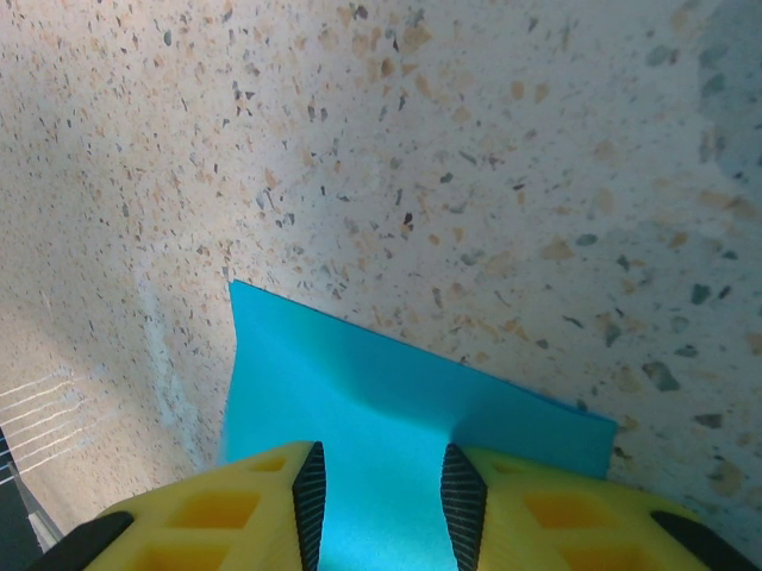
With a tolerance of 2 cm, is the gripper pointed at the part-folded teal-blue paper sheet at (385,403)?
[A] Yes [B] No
[A]
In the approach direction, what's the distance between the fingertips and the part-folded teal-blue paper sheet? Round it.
1 cm.
